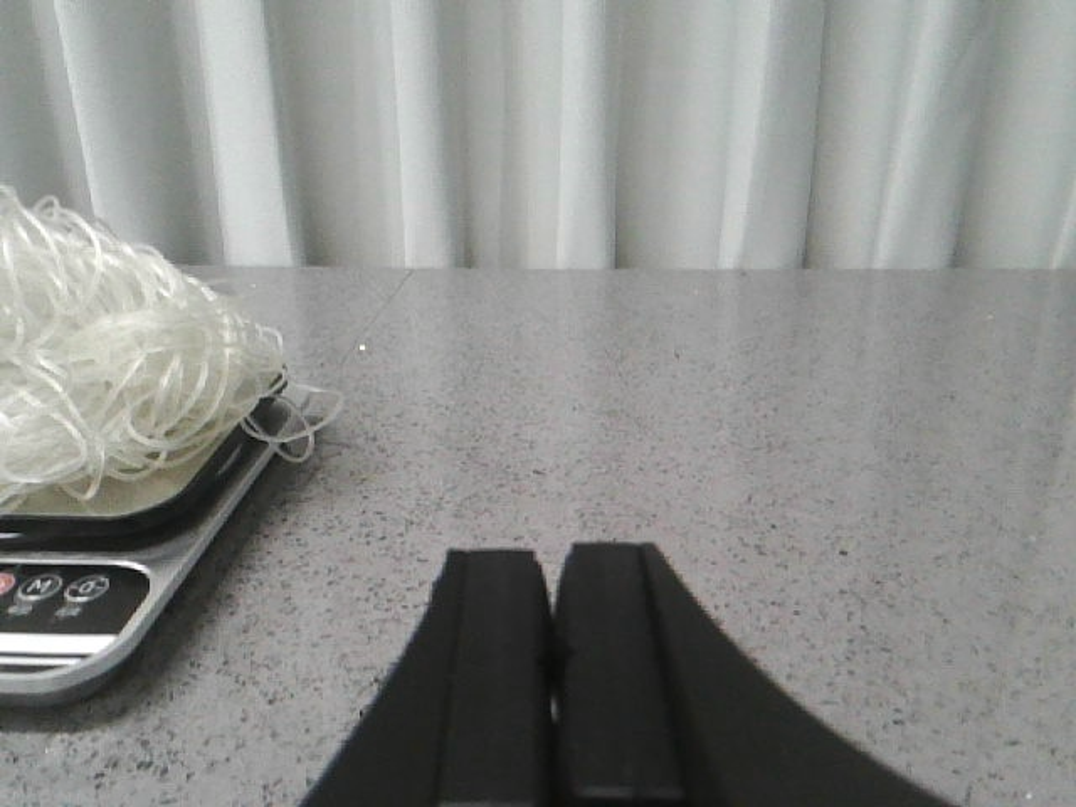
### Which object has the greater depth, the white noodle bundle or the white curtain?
The white curtain

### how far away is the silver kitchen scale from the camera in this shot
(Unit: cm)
25.7 cm

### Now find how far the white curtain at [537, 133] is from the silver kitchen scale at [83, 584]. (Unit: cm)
53.1 cm

